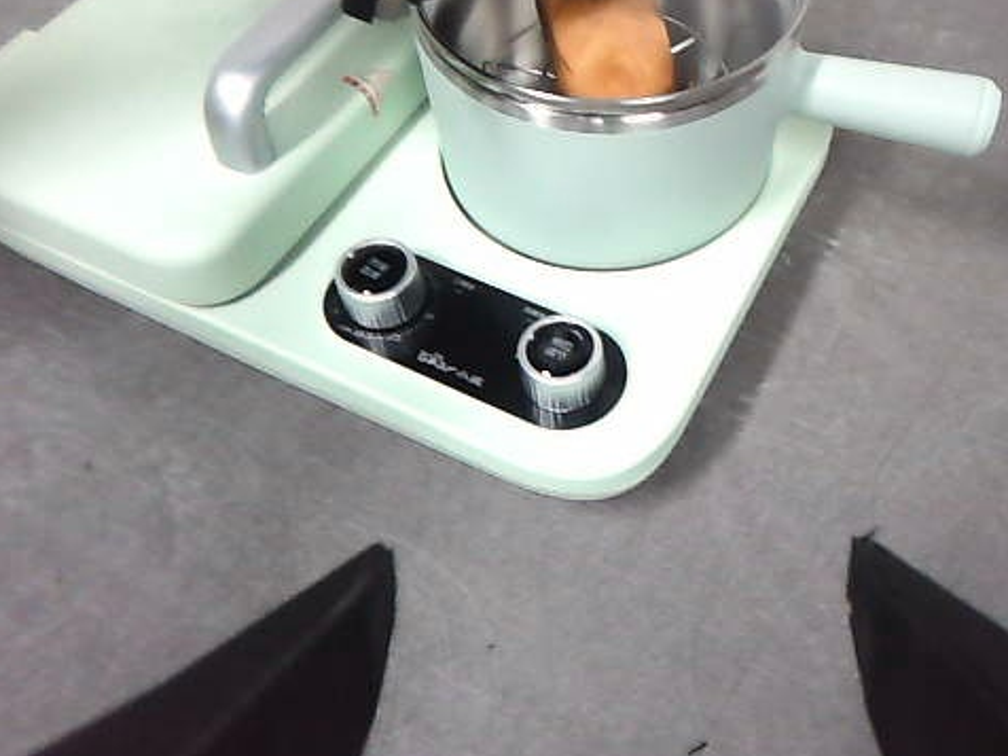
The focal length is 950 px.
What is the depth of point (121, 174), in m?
0.39
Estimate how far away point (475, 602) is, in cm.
38.5
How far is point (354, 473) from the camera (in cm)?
41.7
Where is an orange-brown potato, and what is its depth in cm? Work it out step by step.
Pixel: (606, 28)
Edges: (549, 39), (662, 23)
Size in the image = √((662 - 549)² + (39 - 23)²) = 114 px
Real size ≈ 4.6 cm
Distance from the camera = focal length × real size / size in the image = 950 × 4.6 / 114 = 38.3 cm
